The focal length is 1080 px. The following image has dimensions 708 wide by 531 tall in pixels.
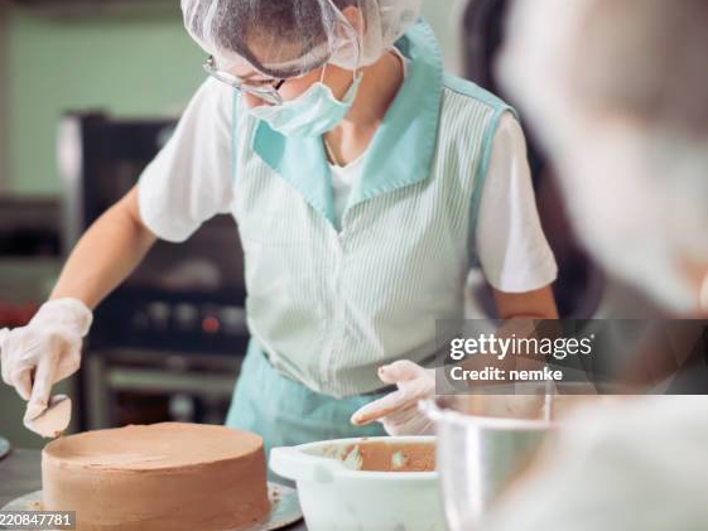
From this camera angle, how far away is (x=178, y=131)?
1.62 metres

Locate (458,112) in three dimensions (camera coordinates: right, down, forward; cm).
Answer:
(14, -20, 144)

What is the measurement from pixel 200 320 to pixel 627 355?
181 cm

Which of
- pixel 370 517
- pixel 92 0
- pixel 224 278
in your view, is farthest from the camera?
pixel 92 0

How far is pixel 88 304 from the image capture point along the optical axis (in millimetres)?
1561

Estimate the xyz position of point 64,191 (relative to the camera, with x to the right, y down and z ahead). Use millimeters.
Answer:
(-793, -204, 2978)

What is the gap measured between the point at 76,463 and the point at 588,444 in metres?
0.67

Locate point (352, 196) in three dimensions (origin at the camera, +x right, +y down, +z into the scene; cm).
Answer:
(0, -9, 148)

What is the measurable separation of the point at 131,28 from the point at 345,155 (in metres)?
2.20

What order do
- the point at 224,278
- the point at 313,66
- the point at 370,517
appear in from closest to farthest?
the point at 370,517, the point at 313,66, the point at 224,278

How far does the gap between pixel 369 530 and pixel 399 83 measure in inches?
26.5

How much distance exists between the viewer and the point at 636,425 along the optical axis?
76cm

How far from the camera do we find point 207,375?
2879mm

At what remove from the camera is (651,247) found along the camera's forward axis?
1.03m

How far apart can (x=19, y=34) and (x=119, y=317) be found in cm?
129

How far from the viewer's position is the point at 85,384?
2.91m

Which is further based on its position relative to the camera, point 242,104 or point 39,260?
point 39,260

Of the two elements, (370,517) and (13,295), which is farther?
(13,295)

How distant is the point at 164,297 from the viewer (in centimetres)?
290

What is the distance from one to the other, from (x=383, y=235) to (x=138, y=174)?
4.82 feet

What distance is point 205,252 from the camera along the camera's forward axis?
285 cm

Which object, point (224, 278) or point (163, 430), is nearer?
point (163, 430)

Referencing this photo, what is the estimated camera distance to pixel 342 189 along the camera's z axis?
59.4 inches
